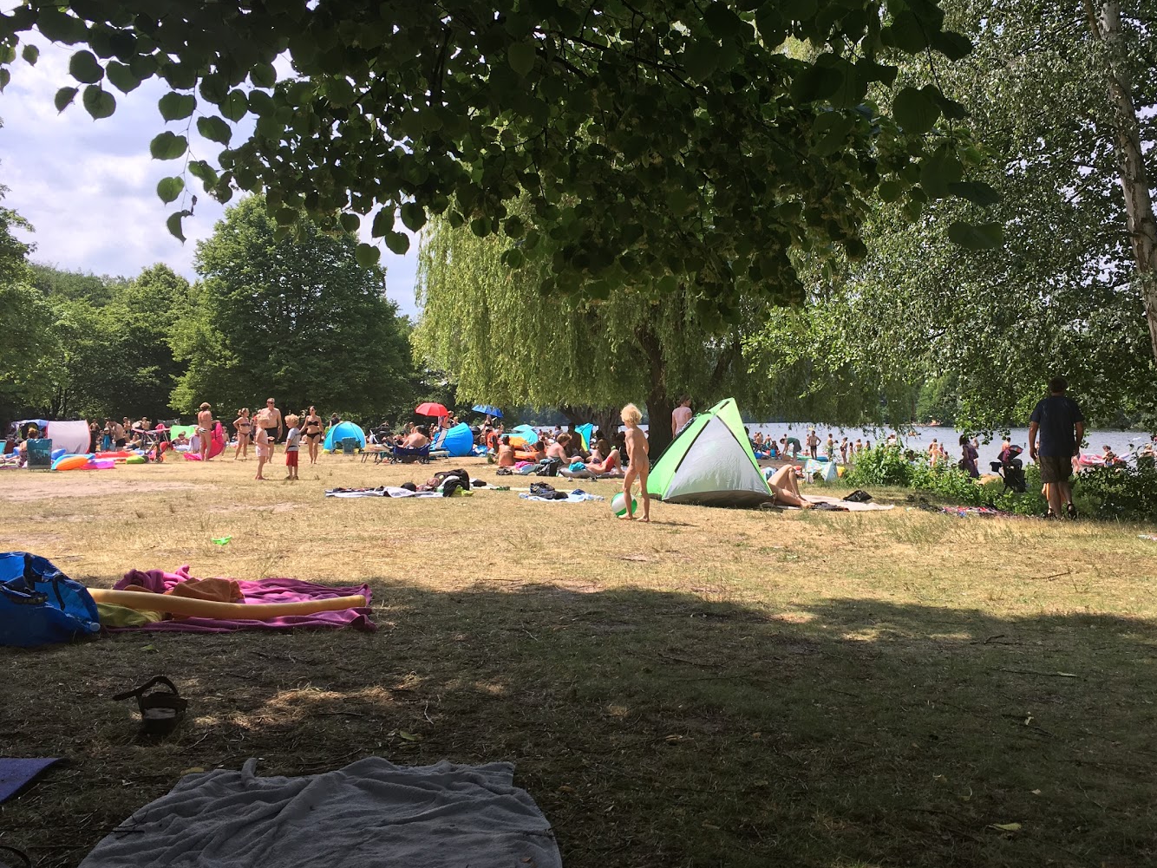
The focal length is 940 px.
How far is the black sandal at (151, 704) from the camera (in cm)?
399.4
